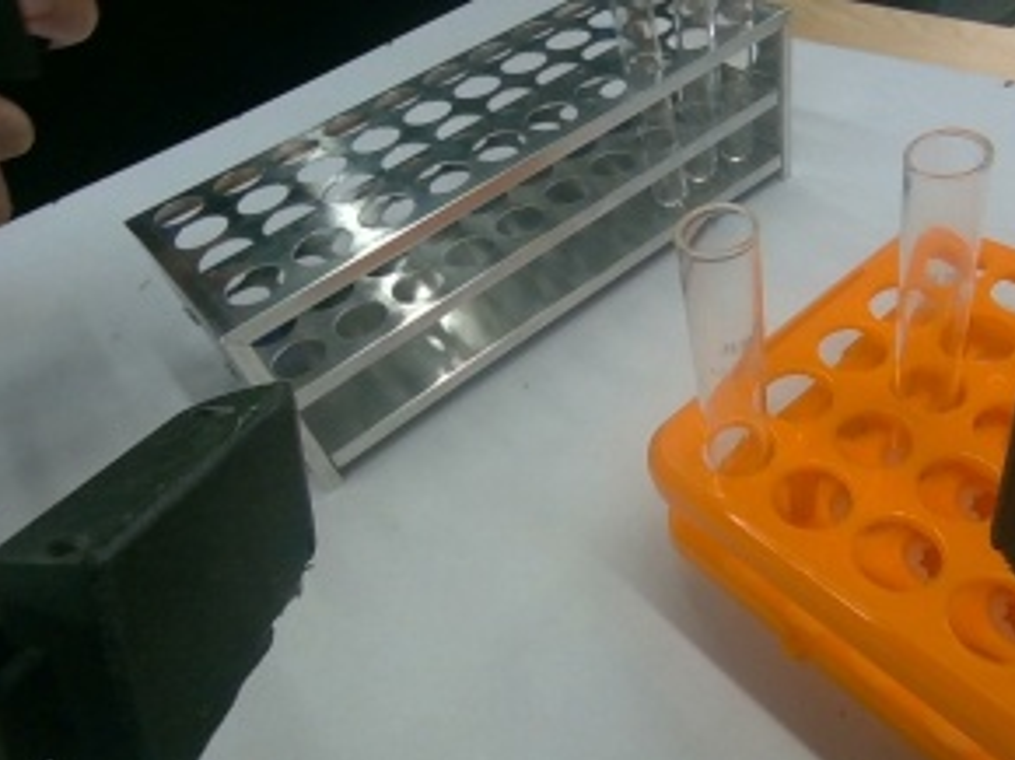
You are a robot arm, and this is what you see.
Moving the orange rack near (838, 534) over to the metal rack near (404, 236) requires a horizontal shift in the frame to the left.
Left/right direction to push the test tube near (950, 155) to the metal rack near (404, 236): left.
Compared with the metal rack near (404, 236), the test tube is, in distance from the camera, closer.
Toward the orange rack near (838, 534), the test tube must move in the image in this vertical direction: down.
